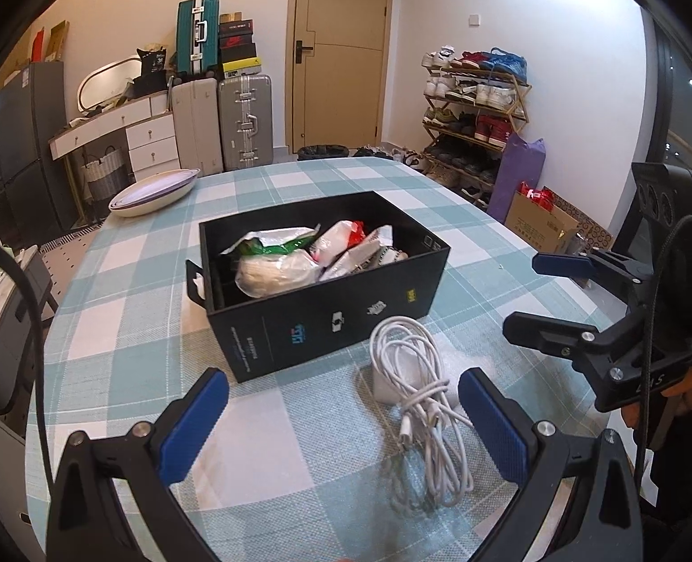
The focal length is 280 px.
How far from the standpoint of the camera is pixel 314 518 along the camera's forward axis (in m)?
0.113

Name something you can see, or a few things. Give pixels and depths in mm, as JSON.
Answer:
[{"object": "tabletop", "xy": [275, 444], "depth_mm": 148}, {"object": "black box", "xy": [328, 315], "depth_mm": 179}]

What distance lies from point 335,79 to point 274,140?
2.520 feet

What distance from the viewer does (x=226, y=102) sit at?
1.340m

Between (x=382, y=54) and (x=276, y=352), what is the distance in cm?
271.7

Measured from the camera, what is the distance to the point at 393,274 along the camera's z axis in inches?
7.30

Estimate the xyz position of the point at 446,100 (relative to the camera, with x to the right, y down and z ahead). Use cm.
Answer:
(60.1, -109.3, 131.7)

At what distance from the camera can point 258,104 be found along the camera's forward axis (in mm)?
1423

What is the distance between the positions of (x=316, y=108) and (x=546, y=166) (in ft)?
6.039

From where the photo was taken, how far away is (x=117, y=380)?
0.160m

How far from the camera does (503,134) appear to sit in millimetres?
1108

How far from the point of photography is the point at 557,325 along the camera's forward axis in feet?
0.348

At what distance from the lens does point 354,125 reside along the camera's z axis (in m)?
2.270

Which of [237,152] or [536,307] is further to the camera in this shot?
[237,152]

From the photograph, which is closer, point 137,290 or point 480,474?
point 480,474

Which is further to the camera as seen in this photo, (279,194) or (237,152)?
(237,152)

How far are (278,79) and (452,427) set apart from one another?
2417 mm

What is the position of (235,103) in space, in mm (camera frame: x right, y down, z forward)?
(-688, -1122, 1365)
